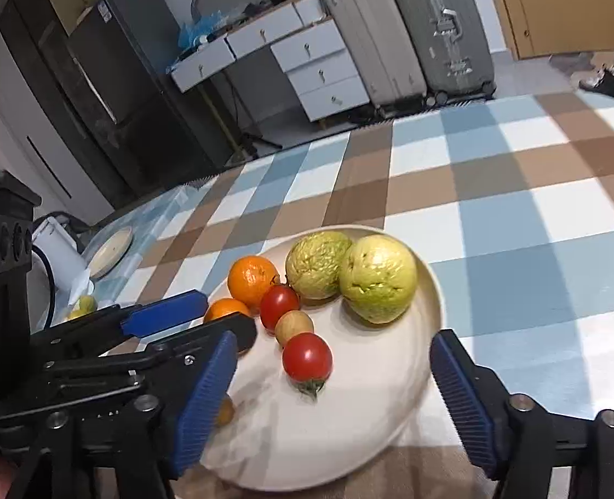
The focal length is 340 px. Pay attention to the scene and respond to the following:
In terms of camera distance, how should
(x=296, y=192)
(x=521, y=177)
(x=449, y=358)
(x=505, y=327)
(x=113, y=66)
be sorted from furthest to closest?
(x=113, y=66)
(x=296, y=192)
(x=521, y=177)
(x=505, y=327)
(x=449, y=358)

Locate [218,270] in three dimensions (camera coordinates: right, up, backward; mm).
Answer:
(-99, -23, -369)

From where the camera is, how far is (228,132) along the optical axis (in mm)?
2327

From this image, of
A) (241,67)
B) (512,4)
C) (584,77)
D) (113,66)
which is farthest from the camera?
(241,67)

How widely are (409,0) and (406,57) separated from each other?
1.042 ft

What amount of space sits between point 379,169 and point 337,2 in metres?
1.484

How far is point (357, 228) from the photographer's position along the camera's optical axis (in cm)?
26.4

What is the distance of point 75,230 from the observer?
163.8cm

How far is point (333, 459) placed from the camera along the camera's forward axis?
0.527 feet

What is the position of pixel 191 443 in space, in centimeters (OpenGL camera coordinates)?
(-3.1, -5.0, -7.3)

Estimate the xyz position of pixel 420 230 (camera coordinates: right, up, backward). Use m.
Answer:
(0.095, 0.016, -0.269)

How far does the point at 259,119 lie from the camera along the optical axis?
96.42 inches

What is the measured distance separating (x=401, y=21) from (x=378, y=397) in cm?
172.0

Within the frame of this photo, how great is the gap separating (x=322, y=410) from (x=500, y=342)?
4.52 inches

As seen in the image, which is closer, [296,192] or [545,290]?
[545,290]

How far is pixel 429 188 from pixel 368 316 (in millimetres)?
160

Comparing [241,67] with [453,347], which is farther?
[241,67]

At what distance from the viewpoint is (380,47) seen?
4.776 feet

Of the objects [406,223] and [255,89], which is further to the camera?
[255,89]

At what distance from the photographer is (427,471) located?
0.450 ft

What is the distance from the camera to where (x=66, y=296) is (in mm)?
947

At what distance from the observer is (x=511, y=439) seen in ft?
0.193

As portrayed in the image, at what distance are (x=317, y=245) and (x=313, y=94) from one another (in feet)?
5.760
